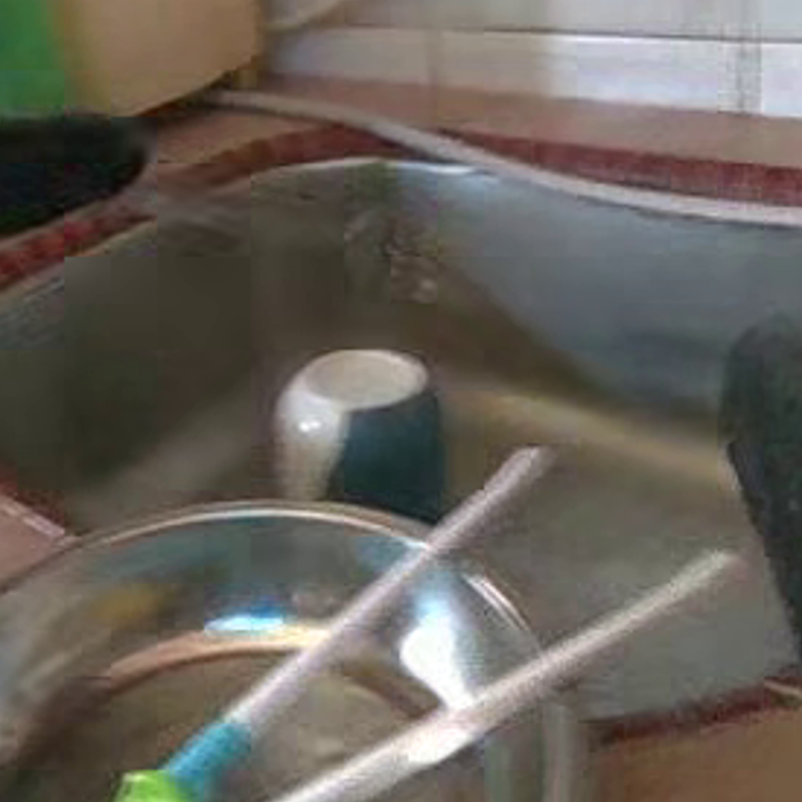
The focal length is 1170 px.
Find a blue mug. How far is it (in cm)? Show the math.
Position in the image: (357, 418)
Edge pixels: (275, 435), (441, 435)
Size in the image = 441 - 275 = 166 px
Actual size ≈ 7.8 cm
Distance from the camera = focal length * actual size / size in the image = 1170 * 7.8 / 166 = 55.0 cm
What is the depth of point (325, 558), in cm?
27.1
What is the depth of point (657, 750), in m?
0.24
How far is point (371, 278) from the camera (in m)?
0.66
